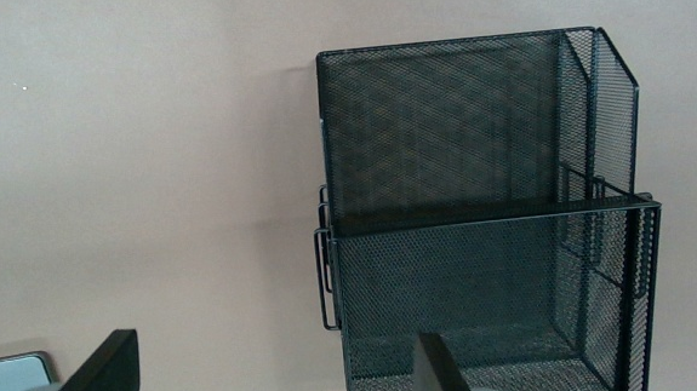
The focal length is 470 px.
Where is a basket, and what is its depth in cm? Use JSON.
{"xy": [485, 220], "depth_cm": 34.0}
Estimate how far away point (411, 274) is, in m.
0.51
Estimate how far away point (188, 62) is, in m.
0.47
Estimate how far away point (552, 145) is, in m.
0.48
